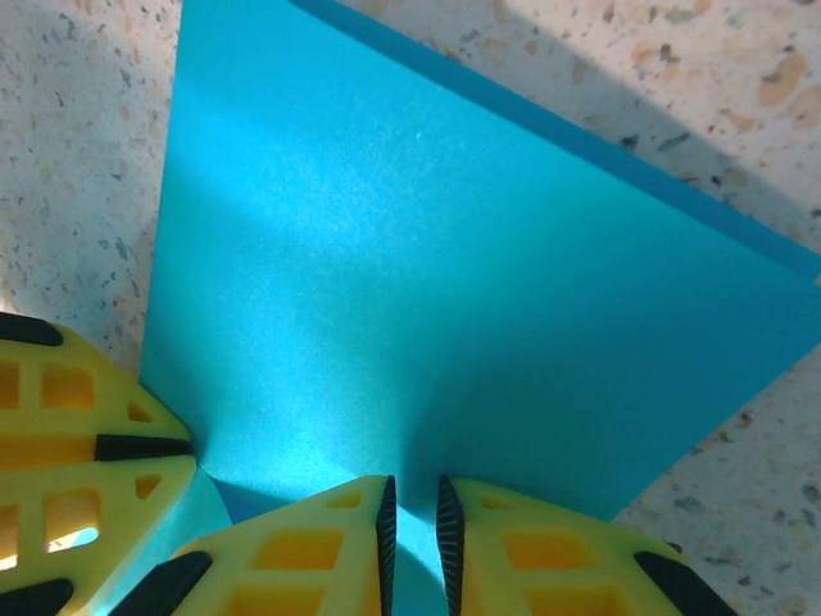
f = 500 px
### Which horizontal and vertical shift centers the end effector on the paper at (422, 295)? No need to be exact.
0 cm right, 4 cm up

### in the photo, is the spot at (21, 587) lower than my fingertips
yes

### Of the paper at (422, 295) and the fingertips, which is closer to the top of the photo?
the paper at (422, 295)

